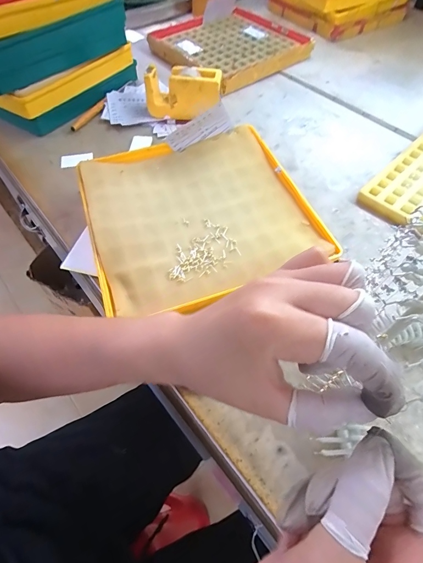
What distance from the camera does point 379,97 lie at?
659 mm

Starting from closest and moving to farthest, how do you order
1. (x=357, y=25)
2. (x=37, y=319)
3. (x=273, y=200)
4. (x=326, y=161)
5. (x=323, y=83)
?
(x=37, y=319)
(x=273, y=200)
(x=326, y=161)
(x=323, y=83)
(x=357, y=25)

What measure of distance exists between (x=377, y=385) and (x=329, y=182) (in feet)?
1.460

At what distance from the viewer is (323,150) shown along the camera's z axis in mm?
559

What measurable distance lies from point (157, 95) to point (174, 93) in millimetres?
47

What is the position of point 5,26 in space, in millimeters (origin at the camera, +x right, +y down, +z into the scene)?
(-297, -369, 461)

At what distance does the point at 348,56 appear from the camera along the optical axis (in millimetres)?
764

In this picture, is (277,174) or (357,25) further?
(357,25)

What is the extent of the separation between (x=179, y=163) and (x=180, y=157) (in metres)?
0.013

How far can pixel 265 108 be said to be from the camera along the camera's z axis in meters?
0.632

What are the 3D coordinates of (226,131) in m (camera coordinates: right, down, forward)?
(0.022, -0.230, 0.491)

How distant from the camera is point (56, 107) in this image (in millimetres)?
555

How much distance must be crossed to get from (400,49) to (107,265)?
0.921m

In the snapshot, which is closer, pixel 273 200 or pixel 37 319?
pixel 37 319

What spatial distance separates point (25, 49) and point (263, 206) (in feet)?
1.437

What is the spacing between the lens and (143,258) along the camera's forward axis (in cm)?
37.2

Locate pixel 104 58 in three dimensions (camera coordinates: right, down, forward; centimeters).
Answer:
(-19.7, -41.1, 58.9)

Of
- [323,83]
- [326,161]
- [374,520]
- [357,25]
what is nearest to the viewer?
[374,520]

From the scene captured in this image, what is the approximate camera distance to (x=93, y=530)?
0.378 metres

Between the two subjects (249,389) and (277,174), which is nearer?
(249,389)

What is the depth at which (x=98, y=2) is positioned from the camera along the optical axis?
0.544 meters

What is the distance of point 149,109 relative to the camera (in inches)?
23.21

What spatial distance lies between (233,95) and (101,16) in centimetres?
26.7
